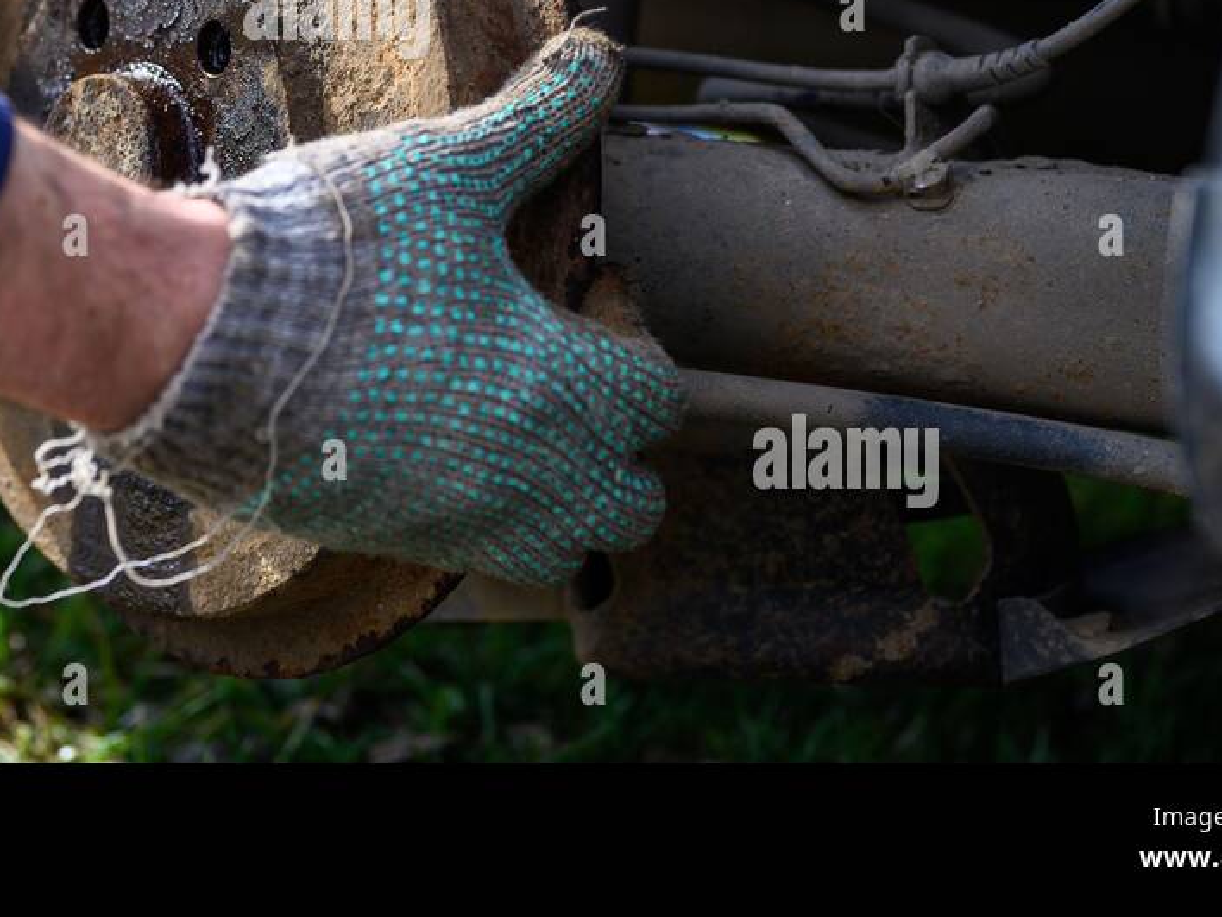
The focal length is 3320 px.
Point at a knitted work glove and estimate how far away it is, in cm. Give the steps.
Position in the image: (418, 347)
Endpoints: (283, 527), (620, 61)
Size in the image = sqrt((620 - 283)^2 + (527 - 61)^2) = 575 px
Physical size ≈ 13.2 cm
Distance = focal length * physical size / size in the image = 3320 * 13.2 / 575 = 76.2 cm
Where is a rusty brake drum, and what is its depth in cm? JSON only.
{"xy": [252, 57], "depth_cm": 86.0}
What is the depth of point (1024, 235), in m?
0.817
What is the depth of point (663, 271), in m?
0.856
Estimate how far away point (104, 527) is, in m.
0.902
